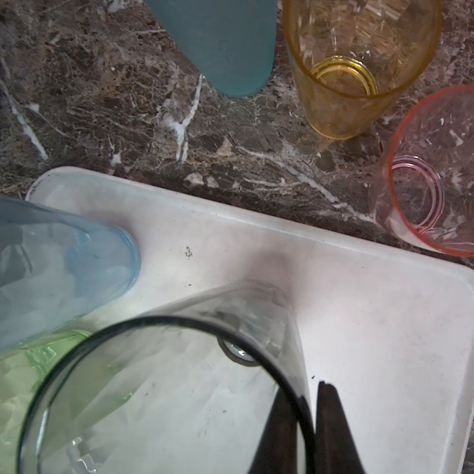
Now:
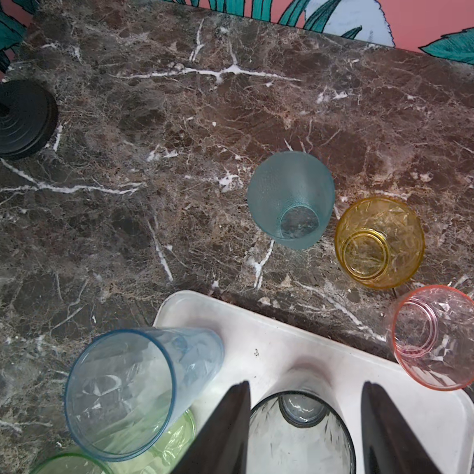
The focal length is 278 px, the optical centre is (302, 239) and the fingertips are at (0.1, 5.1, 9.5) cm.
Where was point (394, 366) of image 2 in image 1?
[385, 251]
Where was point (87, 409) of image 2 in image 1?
out of view
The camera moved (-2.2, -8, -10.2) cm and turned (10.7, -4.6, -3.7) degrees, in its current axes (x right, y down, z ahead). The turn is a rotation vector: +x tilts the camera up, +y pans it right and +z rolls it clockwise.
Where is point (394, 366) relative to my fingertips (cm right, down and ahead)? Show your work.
Match in image 1: (385, 251)
Lens distortion: small, but non-square pixels can throw off triangulation
Estimated depth ≈ 31.9 cm
Right of the camera ≈ 10.5 cm
Down from the camera ≈ 13.6 cm
Offset = (right, down, depth) − fingertips = (10.5, 13.6, 31.9) − (0.1, 5.1, 9.5) = (10.4, 8.5, 22.4) cm
Between the fingers? no
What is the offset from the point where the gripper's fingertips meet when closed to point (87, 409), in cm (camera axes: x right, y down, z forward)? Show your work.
Match in image 1: out of view, so can't triangulate
Estimated depth ≈ 20.2 cm
Right of the camera ≈ -15.8 cm
Down from the camera ≈ 11.6 cm
Offset = (right, down, depth) − fingertips = (-15.8, 11.6, 20.2) − (0.1, 5.1, 9.5) = (-15.9, 6.5, 10.7) cm
Between the fingers? no
